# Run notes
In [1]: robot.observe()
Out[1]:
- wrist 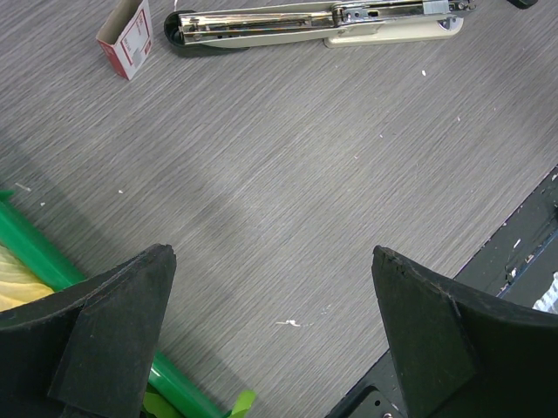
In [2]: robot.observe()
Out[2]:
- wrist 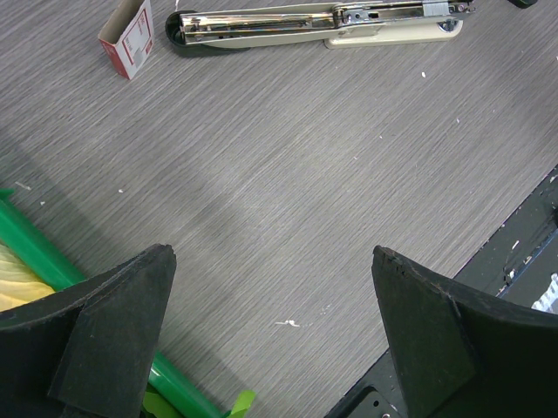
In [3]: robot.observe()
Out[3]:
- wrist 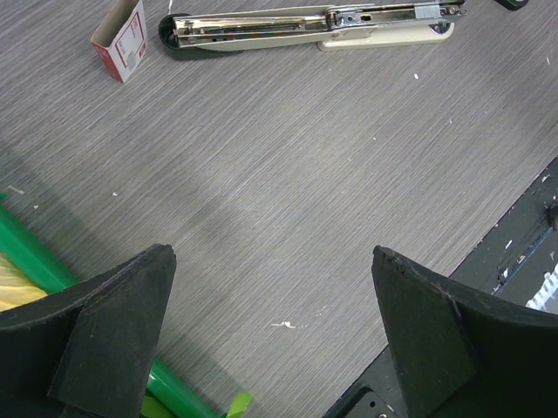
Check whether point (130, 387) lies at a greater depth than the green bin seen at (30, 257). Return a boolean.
false
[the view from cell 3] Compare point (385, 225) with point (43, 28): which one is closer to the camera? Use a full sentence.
The nearer to the camera, of point (385, 225) and point (43, 28), is point (43, 28).
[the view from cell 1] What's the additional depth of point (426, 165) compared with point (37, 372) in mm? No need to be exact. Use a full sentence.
Point (426, 165) is more remote from the camera than point (37, 372) by 286 millimetres.
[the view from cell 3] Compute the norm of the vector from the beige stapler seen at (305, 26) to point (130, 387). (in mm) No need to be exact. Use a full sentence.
Measured point to point, the beige stapler seen at (305, 26) and point (130, 387) are 288 millimetres apart.
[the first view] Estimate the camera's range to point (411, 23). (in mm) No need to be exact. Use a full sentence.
The distance from the camera to point (411, 23) is 317 millimetres.
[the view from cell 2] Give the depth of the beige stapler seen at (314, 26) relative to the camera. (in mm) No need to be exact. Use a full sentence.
Looking through the camera, the beige stapler seen at (314, 26) is about 287 millimetres away.
